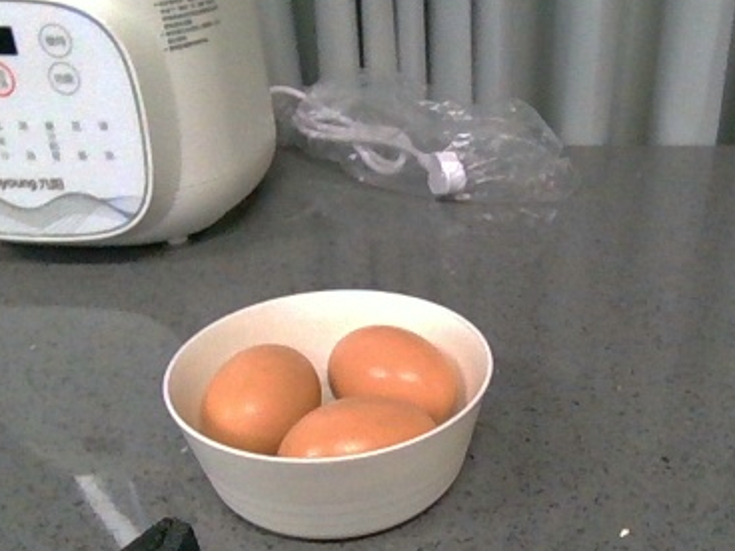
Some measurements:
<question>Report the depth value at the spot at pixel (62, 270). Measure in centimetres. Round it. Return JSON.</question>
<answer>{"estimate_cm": 50}</answer>
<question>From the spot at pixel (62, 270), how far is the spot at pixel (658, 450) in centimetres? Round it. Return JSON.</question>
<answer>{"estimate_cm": 37}</answer>
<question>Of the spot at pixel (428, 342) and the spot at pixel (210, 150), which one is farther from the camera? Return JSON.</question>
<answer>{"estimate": "spot at pixel (210, 150)"}</answer>
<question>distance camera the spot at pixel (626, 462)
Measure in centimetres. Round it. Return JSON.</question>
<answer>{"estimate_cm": 30}</answer>
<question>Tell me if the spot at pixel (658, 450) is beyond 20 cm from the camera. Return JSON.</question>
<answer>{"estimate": true}</answer>
